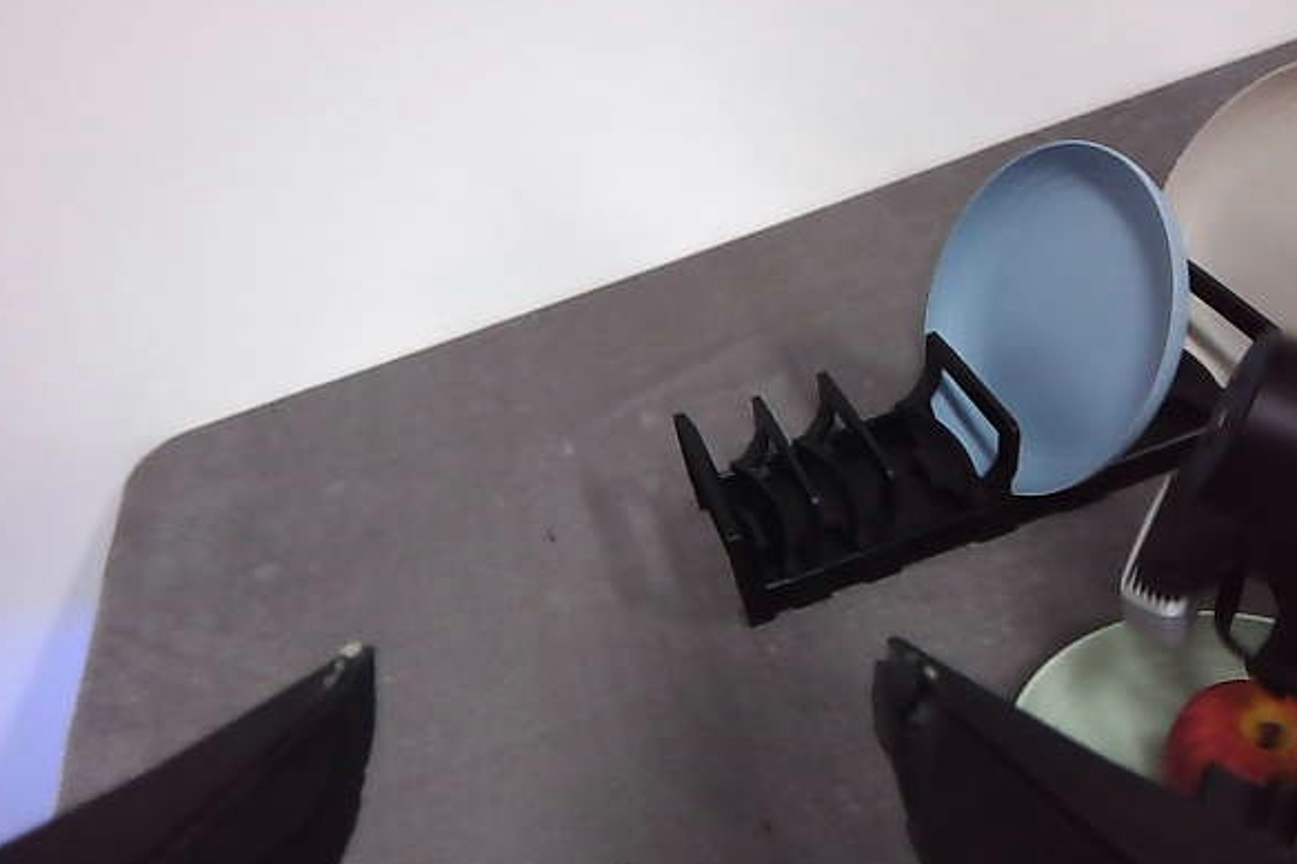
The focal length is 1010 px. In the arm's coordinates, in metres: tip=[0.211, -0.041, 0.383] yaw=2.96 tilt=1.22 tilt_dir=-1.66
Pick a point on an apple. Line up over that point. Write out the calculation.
Apple: at (1233, 734)
Going straight down, the gripper lands: below the picture
Offset right in the picture ≈ 0.193 m
Offset up in the picture ≈ 0.178 m
Picture right, in the arm's axes = (cos(yaw), sin(yaw)) = (cos(2.96), sin(2.96)) = (-0.984, 0.181)
Picture up, in the arm's axes = (-sin(yaw), cos(yaw)) = (-0.181, -0.984)
Move = offset right * picture right + offset up * picture up = 0.193 * (-0.984, 0.181) + 0.178 * (-0.181, -0.984) = (-0.222, -0.140) m
New position = tip + move = (0.211, -0.041) + (-0.222, -0.140) = (-0.011, -0.181) m
Distance to move = sqrt((-0.222)^2 + (-0.140)^2) = 0.262 m
Lined up to begin with (within 0.02 m)? 0.262 >= 0.02, so no
